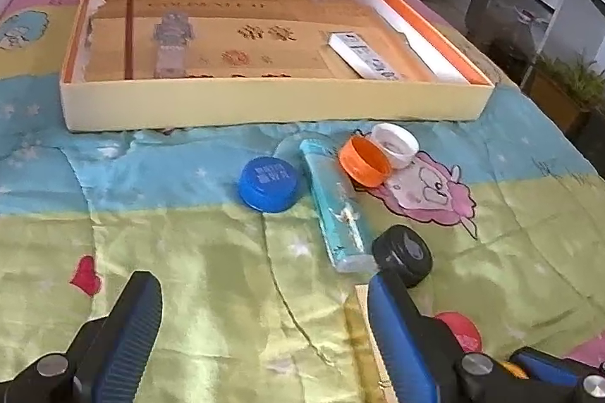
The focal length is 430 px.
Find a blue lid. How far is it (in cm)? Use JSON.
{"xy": [269, 181], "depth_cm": 21.1}
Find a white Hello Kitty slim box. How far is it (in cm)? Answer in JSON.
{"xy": [171, 41], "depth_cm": 27.7}
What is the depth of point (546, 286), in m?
0.20
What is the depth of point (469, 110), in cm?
30.4
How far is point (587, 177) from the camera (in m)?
0.29
